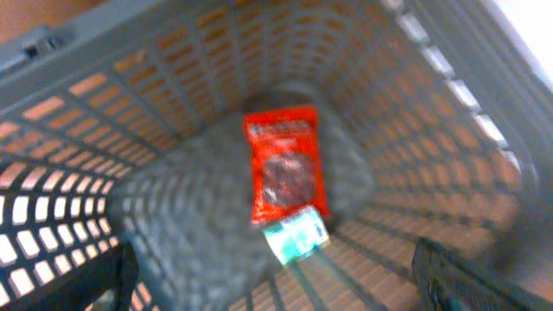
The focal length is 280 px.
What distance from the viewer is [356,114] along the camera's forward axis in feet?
1.30

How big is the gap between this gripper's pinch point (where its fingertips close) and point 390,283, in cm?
18.1

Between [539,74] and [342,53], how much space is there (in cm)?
19.1

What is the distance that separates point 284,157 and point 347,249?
15.1 centimetres

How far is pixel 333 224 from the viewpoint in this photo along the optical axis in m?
0.42

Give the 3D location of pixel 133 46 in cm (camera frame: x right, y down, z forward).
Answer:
(-10.8, -8.2, 20.8)

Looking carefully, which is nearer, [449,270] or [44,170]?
[449,270]

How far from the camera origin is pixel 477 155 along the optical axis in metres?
0.25

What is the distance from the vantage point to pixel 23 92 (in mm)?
189

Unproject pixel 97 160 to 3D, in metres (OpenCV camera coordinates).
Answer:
(-0.207, 0.004, 0.319)

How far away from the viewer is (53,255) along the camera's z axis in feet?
0.92

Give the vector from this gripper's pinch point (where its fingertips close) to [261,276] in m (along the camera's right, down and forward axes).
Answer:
(-0.023, 0.140, 0.308)

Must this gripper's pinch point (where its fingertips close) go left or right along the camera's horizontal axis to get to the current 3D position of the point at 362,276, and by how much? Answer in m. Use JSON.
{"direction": "right", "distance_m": 0.081}

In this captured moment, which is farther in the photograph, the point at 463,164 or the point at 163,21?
the point at 463,164

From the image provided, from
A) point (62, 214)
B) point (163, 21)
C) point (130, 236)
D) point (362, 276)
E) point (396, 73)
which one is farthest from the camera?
point (130, 236)

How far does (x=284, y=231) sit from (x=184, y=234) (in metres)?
0.15

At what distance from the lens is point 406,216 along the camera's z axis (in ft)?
1.03

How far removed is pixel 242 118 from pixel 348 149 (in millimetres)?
173

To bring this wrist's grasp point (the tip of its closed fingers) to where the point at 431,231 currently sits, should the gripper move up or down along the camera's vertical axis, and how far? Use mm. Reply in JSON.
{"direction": "down", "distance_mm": 37}

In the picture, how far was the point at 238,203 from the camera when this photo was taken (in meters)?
0.42

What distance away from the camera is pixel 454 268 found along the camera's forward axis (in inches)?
2.85

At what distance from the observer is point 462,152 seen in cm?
26.8

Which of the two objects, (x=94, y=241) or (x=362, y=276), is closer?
(x=362, y=276)

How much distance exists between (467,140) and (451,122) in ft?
0.07

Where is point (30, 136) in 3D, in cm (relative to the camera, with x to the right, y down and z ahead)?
(-20.3, -1.7, 22.8)

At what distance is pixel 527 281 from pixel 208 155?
0.37m

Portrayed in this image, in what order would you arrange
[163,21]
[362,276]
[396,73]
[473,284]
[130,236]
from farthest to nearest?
1. [130,236]
2. [396,73]
3. [362,276]
4. [163,21]
5. [473,284]
